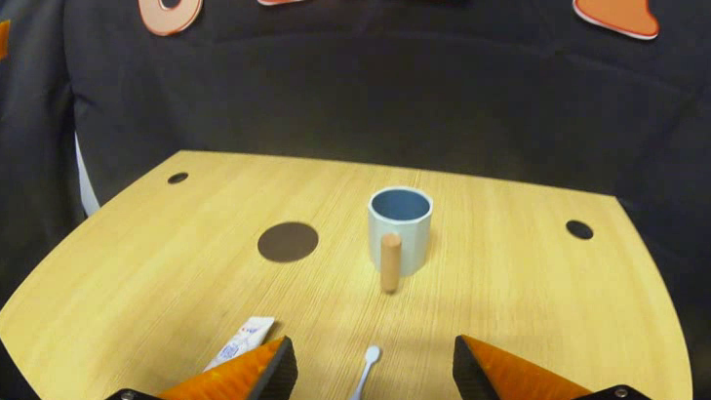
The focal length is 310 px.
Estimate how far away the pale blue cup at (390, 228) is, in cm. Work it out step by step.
True span ~ 6.7 cm
Endpoints: (369, 226), (428, 234)
Span in the image = sqrt((428 - 369)**2 + (234 - 226)**2) = 60 px
Depth = focal length * true span / span in the image = 310 * 6.7 / 60 = 34.6 cm
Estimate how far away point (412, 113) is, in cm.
53.0
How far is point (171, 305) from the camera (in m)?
0.316
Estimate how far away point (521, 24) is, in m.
0.351
